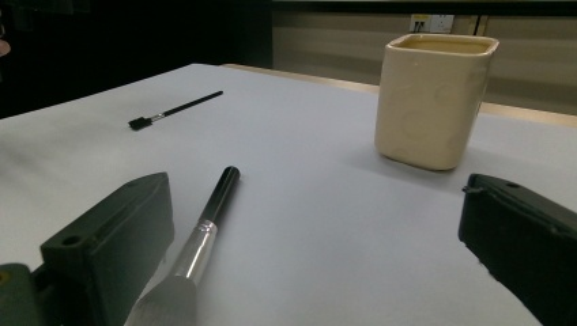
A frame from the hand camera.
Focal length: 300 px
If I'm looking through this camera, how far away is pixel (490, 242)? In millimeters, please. Pixel (490, 242) sits about 78 mm away.
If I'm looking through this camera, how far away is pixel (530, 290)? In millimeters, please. Pixel (530, 290) sits about 68 mm away.
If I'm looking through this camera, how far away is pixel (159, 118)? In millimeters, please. Pixel (159, 118) sits about 423 mm away.
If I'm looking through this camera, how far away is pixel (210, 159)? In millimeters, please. Pixel (210, 159) sits about 320 mm away.
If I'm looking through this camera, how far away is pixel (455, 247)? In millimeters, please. Pixel (455, 247) sits about 202 mm away.
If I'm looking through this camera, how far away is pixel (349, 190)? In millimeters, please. Pixel (349, 190) sits about 262 mm away.
